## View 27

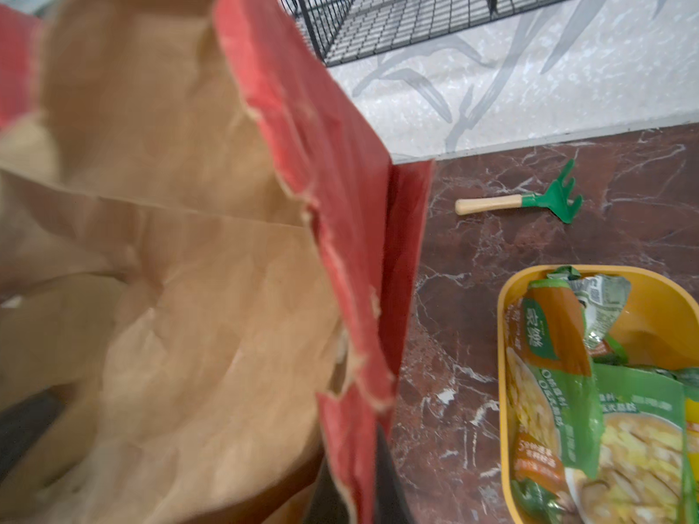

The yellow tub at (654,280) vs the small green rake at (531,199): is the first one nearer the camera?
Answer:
Yes
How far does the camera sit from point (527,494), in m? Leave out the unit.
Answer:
0.261
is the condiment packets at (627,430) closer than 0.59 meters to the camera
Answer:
Yes
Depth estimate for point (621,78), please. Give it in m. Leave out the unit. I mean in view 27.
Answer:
0.403
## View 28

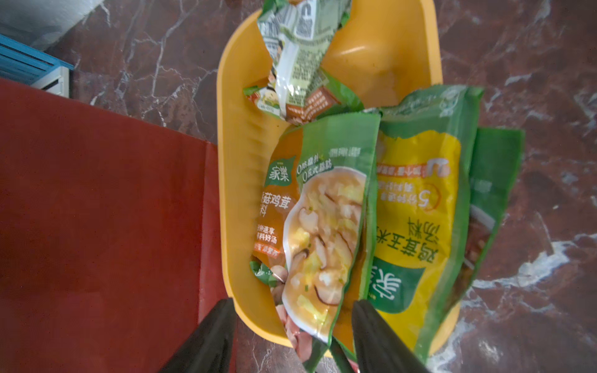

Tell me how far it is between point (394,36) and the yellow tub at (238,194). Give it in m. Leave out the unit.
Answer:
0.178
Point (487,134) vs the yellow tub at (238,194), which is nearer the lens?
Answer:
point (487,134)
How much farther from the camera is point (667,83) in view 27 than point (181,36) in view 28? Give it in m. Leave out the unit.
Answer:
0.094
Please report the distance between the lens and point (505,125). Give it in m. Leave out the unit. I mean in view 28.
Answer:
0.158
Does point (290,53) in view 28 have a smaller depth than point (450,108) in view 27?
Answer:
Yes
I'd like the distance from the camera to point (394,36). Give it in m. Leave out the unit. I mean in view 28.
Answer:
0.166
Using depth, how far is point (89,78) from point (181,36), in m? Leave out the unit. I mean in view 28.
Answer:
0.253
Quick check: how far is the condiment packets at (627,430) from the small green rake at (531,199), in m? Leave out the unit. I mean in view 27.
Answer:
0.279
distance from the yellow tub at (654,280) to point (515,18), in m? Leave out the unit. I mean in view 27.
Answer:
0.332
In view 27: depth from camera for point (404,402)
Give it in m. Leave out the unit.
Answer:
0.368
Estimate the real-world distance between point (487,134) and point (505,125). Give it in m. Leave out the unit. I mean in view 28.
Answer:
0.101
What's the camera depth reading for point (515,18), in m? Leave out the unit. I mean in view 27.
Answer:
0.373
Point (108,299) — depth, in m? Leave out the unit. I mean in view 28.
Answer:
0.114
